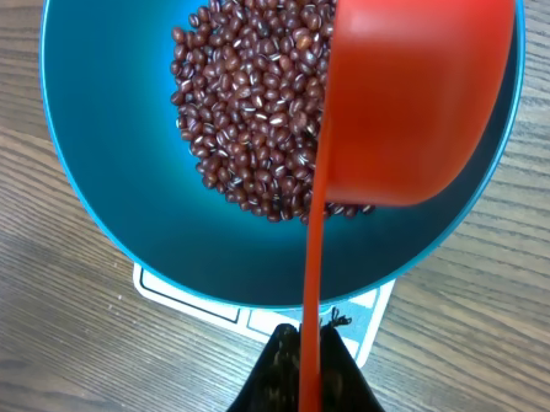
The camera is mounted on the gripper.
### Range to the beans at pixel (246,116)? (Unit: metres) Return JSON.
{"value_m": 0.181}

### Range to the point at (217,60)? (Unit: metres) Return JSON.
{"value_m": 0.188}

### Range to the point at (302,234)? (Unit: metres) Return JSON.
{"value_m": 0.186}

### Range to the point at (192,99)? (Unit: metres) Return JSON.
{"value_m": 0.198}

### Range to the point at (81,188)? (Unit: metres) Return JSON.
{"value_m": 0.158}

